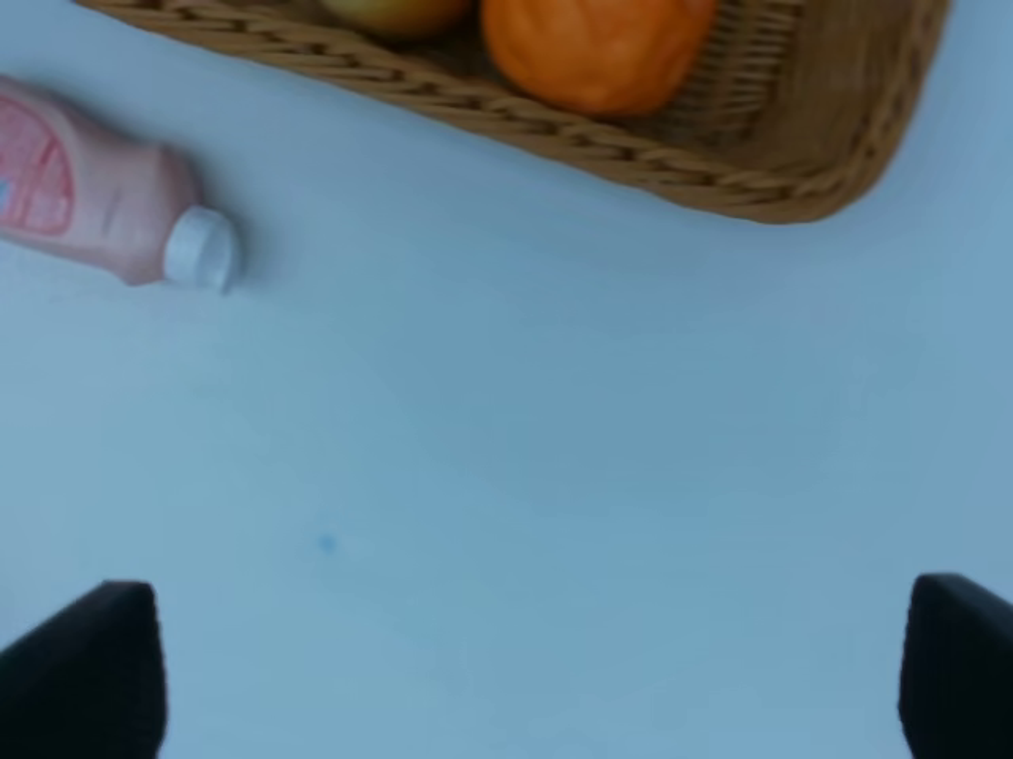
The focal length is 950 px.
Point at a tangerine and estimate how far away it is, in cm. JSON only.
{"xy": [595, 48], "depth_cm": 28.0}
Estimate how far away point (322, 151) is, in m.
0.361
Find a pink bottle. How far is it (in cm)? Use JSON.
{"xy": [95, 207], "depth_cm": 32.9}
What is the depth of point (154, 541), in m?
0.361
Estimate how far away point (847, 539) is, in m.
0.363
